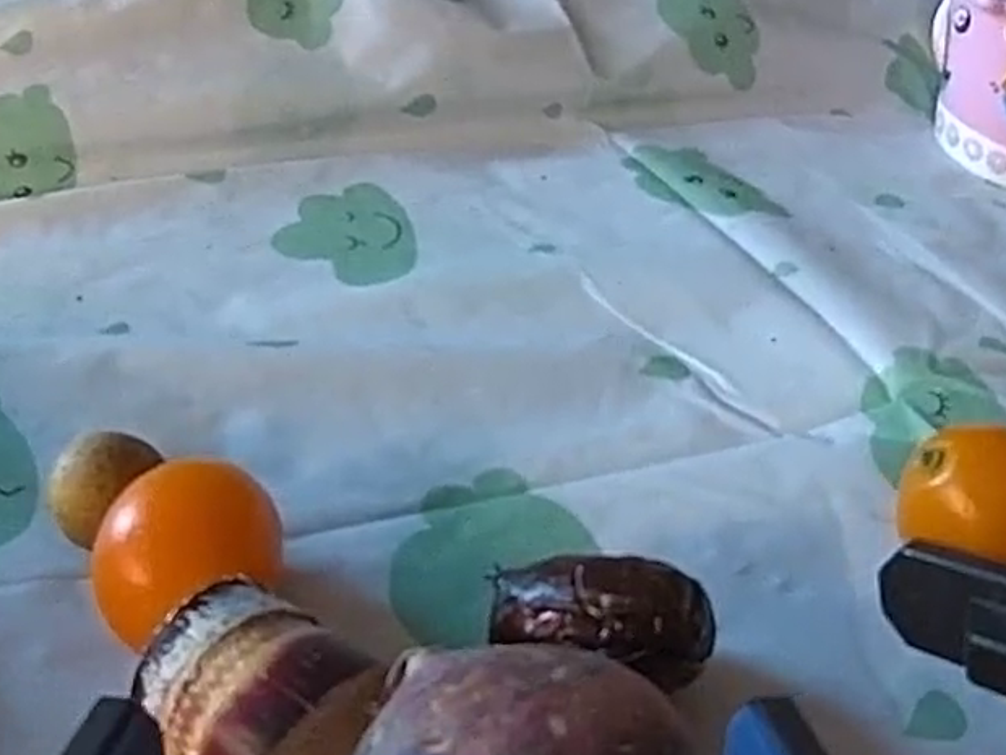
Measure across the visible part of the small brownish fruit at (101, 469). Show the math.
Real span: about 2.4 cm
Edges: (55, 525), (131, 434)
Span in the image = sqrt((131 - 55)^2 + (525 - 434)^2) = 119 px
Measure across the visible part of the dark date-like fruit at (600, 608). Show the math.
Real span: about 3.8 cm
Edges: (492, 578), (714, 640)
Span in the image = sqrt((714 - 492)^2 + (640 - 578)^2) = 230 px
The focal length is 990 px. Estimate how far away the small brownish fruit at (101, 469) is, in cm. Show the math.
Depth = focal length * real span / span in the image = 990 * 2.4 / 119 = 20.0 cm
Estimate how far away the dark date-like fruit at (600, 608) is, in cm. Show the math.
Depth = focal length * real span / span in the image = 990 * 3.8 / 230 = 16.4 cm
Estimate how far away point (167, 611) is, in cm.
16.1
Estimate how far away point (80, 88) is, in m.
0.33
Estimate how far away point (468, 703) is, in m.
0.12
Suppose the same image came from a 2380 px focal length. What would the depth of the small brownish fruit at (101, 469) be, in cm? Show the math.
Depth = focal length * real span / span in the image = 2380 * 2.4 / 119 = 48.0 cm
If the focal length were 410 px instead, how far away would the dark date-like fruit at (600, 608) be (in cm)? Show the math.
Depth = focal length * real span / span in the image = 410 * 3.8 / 230 = 6.8 cm
